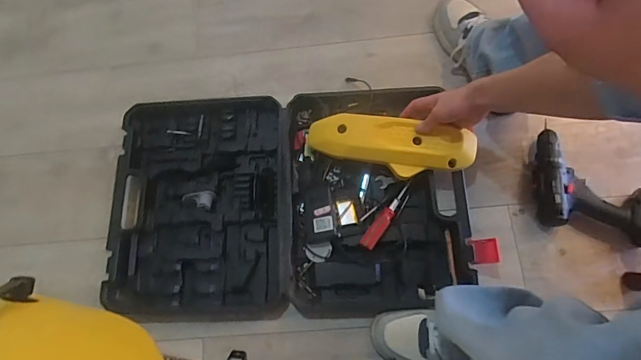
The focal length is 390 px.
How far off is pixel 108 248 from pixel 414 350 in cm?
56.5

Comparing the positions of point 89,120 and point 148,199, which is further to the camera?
point 89,120

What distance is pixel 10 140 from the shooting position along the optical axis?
82.8 centimetres

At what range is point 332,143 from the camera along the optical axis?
28.66 inches

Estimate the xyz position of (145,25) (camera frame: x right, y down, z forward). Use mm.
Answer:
(-399, -352, 900)

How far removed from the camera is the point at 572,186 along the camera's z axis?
70.2 centimetres

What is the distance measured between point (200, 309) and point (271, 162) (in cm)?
30.0

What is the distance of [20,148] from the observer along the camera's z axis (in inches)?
32.46

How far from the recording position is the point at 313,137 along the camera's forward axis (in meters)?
0.749

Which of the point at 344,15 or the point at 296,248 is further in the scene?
the point at 344,15

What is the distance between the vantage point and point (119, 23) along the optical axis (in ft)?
2.934

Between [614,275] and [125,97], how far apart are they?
3.304 feet

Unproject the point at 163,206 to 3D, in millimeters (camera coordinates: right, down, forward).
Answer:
(-305, 51, 764)

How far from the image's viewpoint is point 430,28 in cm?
85.8

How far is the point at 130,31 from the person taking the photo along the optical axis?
89.2cm

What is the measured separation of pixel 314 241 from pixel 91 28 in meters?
0.694

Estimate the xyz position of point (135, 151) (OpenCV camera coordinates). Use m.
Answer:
(-0.372, -0.057, 0.790)

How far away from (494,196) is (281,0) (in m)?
0.626

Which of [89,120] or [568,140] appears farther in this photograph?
[89,120]

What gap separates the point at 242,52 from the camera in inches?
34.04

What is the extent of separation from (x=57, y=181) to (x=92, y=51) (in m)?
0.296
